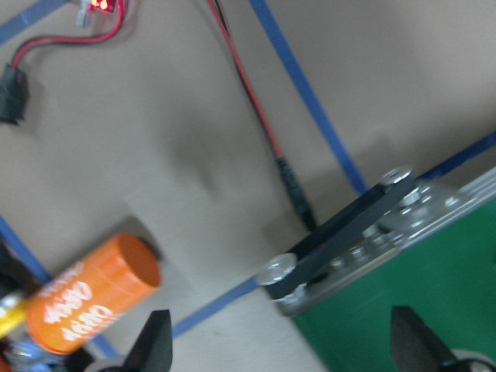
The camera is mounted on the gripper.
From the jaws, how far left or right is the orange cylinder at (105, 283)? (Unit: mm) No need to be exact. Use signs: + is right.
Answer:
-106
